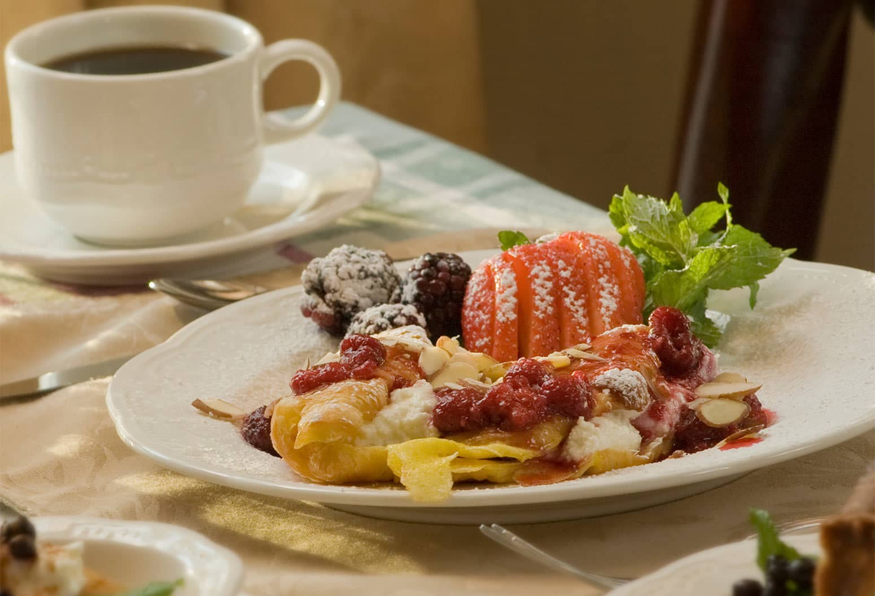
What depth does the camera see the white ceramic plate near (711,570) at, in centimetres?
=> It's roughly 36.0 centimetres from the lens.
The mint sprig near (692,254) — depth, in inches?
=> Roughly 20.3 inches.
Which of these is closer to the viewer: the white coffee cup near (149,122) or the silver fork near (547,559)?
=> Closer: the silver fork
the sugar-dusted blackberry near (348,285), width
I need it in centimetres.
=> I'd say 2.1 centimetres.
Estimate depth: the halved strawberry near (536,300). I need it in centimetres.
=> I'd say 50.5 centimetres.
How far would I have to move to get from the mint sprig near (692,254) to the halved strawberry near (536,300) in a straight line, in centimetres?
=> Just about 5.2 centimetres.
